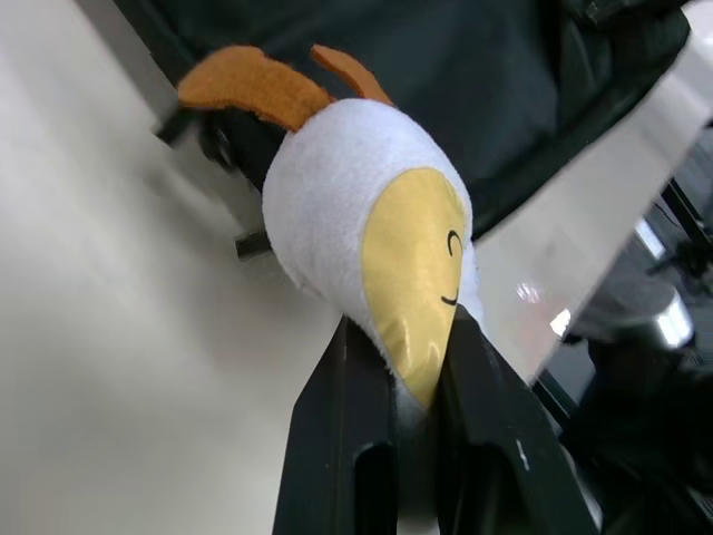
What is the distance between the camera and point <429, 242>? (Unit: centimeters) Around 6.8 centimeters.
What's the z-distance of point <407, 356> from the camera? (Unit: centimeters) Around 6.4 centimeters.
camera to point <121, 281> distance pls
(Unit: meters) Around 0.133 meters.
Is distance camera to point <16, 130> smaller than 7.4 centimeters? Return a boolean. False
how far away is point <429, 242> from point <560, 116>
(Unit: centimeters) Around 21.6 centimeters.
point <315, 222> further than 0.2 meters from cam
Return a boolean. False
